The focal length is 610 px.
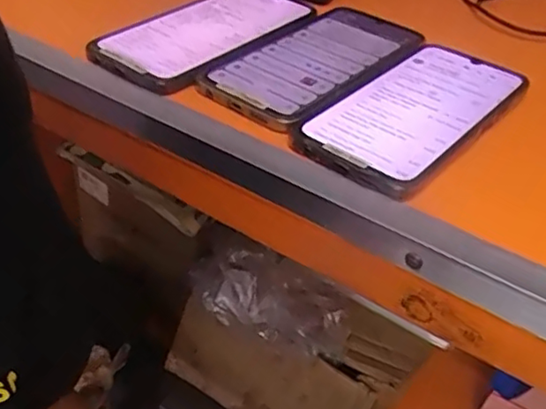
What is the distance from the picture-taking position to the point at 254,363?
0.734 meters

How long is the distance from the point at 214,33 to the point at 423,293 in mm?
242

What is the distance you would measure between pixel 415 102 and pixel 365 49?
79mm

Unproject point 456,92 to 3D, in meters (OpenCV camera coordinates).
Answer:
(0.118, -0.072, 0.398)

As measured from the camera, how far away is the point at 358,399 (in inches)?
26.86

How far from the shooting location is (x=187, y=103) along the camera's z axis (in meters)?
0.376

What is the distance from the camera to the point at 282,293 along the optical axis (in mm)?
690

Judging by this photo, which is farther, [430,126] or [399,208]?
[430,126]

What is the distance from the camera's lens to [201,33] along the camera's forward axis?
1.433ft

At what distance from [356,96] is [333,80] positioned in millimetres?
24

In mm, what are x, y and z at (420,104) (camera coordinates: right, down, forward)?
(91, -62, 382)

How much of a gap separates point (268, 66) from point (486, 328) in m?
0.215

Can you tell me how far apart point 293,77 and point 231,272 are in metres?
0.355

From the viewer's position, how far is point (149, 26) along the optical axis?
17.38 inches

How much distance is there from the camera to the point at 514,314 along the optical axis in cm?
28.1

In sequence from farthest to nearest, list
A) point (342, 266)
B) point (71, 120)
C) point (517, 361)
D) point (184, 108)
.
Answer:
1. point (71, 120)
2. point (184, 108)
3. point (342, 266)
4. point (517, 361)

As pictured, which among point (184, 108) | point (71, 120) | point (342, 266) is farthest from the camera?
point (71, 120)

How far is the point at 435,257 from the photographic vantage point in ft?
0.956

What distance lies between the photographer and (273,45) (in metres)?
0.427

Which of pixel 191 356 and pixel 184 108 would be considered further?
pixel 191 356

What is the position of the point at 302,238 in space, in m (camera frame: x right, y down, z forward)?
(0.016, 0.019, 0.337)

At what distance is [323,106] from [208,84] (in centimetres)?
7.5

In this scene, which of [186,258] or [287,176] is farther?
[186,258]
